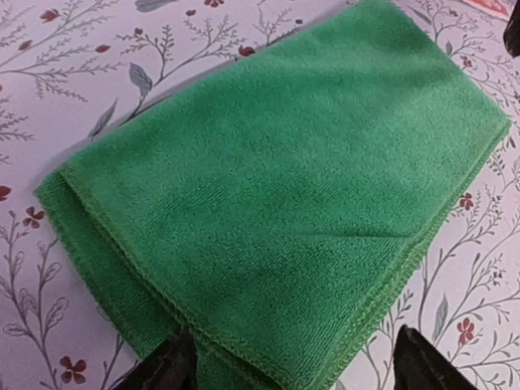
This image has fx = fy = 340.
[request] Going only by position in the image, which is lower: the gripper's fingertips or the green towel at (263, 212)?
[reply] In the image, the gripper's fingertips appear lower than the green towel at (263, 212).
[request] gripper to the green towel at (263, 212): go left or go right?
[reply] Aligning the TCP with the green towel requires a shift to the left.
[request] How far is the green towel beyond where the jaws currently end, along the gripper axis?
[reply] The approach-axis offset between the TCP and the green towel is 70 millimetres.
